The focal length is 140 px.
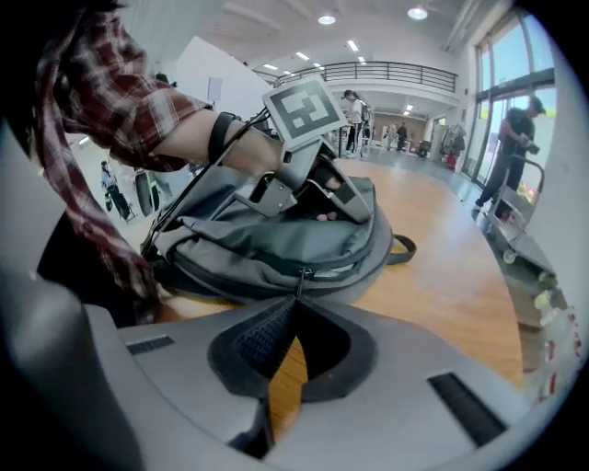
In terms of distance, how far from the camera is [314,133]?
0.121 metres

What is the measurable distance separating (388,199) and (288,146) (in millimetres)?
361

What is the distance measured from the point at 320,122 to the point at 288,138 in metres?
0.037

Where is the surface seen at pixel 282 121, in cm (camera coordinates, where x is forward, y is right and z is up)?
(11.6, -1.5, 10.8)

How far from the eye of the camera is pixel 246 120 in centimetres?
313.9

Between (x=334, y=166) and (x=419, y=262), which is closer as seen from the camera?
(x=334, y=166)

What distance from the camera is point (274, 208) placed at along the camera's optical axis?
17.2 centimetres

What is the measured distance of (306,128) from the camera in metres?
0.119

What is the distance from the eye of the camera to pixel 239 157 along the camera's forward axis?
16.6 cm

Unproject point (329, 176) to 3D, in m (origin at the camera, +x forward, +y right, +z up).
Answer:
(0.154, 0.036, 0.064)

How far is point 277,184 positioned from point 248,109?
4685 millimetres

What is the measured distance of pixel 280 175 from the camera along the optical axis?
0.145m

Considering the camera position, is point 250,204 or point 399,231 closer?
point 250,204

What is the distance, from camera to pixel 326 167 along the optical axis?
0.153 metres

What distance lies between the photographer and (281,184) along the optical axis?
0.514ft

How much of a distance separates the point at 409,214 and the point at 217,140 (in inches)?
16.63

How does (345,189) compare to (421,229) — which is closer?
(345,189)
